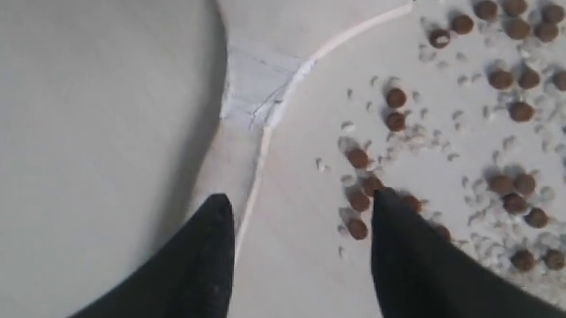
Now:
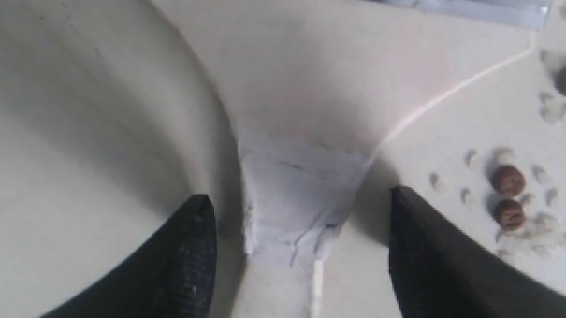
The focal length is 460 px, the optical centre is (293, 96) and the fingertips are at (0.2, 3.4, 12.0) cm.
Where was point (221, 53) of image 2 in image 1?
out of view
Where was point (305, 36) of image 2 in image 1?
out of view
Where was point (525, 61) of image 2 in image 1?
[408, 19]
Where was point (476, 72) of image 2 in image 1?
[376, 15]
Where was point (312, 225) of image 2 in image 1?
[266, 101]
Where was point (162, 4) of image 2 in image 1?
out of view
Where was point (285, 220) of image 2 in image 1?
[250, 96]
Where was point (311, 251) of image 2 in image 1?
[263, 119]
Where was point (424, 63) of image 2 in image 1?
[346, 6]
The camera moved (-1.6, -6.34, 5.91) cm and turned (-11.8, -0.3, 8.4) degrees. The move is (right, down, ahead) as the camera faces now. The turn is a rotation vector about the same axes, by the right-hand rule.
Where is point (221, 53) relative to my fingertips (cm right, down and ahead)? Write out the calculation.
Match in image 1: out of view, so can't triangulate
Depth: about 10.7 cm
Right of the camera = (x - centre x) * depth / focal length = (221 - 293) * 10.7 / 460 = -1.7 cm
Down from the camera = (y - centre y) * depth / focal length = (53 - 96) * 10.7 / 460 = -1.0 cm
Offset = (right, down, depth) - fingertips = (-1.7, -1.0, 10.7) - (0.2, 3.4, 12.0) = (-1.9, -4.4, -1.3) cm
Between the fingers? no
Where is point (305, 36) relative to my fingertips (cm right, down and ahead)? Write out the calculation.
Match in image 1: out of view, so can't triangulate
Depth: about 10.4 cm
Right of the camera = (x - centre x) * depth / focal length = (305 - 293) * 10.4 / 460 = 0.3 cm
Down from the camera = (y - centre y) * depth / focal length = (36 - 96) * 10.4 / 460 = -1.4 cm
Offset = (right, down, depth) - fingertips = (0.3, -1.4, 10.4) - (0.2, 3.4, 12.0) = (0.1, -4.8, -1.6) cm
Between the fingers? no
